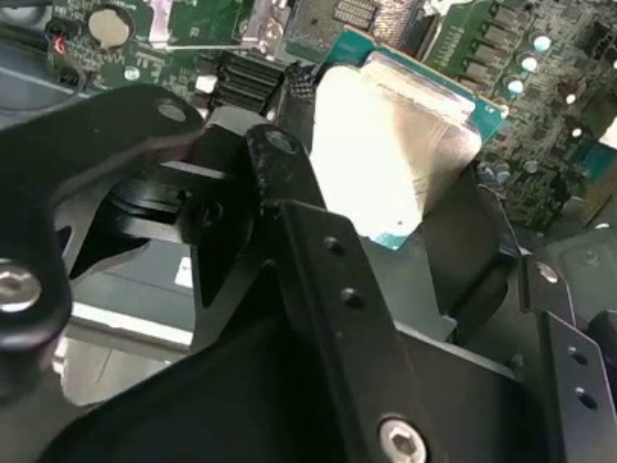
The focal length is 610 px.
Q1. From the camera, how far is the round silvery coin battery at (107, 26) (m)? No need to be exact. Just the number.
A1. 0.30

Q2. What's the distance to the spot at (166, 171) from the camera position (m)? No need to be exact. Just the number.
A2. 0.10

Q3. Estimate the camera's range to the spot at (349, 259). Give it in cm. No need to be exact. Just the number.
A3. 9

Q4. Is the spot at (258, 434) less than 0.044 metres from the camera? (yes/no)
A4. no

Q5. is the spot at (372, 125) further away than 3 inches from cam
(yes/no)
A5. yes

